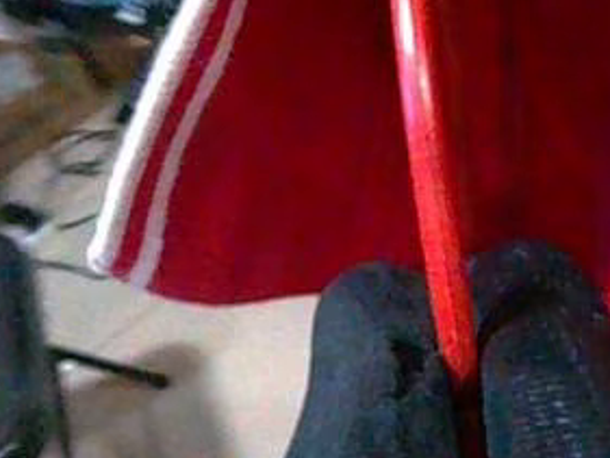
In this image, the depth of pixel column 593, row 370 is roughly 0.06 m.
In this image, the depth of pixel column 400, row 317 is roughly 0.08 m.
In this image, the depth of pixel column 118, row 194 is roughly 0.14 m.
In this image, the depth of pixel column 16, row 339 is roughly 0.94 m.
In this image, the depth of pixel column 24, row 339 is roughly 0.94 m.
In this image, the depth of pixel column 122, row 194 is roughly 0.14 m.
